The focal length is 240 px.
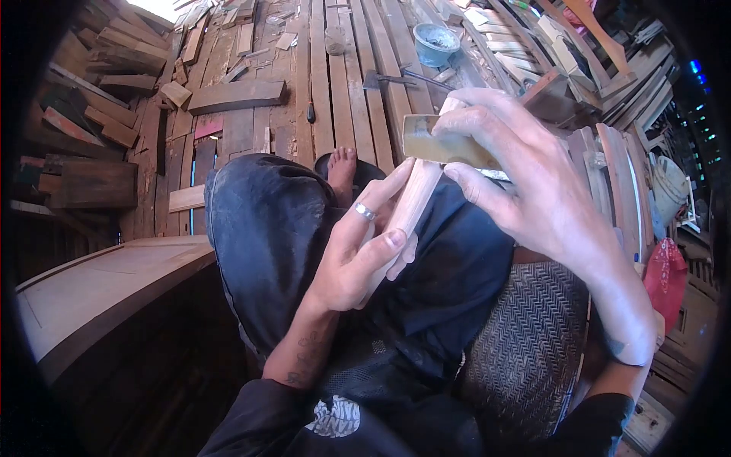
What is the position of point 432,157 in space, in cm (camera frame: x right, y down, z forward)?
(4.9, -5.5, 17.5)

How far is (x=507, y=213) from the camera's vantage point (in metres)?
0.149

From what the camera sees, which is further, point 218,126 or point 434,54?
point 434,54

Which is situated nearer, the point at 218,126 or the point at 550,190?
the point at 550,190

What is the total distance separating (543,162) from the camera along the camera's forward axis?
10.9cm

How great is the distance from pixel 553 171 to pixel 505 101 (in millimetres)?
61

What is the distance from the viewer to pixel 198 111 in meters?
0.938

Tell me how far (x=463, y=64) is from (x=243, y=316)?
161.2 centimetres

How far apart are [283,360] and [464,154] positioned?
33.3cm

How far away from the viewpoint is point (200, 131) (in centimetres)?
95.2

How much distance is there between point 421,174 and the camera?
19.0cm

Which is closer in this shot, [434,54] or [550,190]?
[550,190]

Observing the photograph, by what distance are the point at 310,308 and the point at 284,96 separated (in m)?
1.121

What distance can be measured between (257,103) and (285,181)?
1.054 m

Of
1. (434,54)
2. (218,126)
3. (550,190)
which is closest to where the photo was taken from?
(550,190)

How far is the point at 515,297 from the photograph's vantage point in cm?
32.4

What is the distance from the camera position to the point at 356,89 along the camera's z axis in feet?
3.124

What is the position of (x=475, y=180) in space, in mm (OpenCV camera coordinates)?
(78, -35, 160)

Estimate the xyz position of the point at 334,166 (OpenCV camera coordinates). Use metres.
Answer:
(-0.123, -0.199, 0.758)

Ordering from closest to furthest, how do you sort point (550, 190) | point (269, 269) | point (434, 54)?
1. point (550, 190)
2. point (269, 269)
3. point (434, 54)

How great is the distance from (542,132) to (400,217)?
13.9 cm

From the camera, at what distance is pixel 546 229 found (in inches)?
4.88

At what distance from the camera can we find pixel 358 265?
0.182 metres
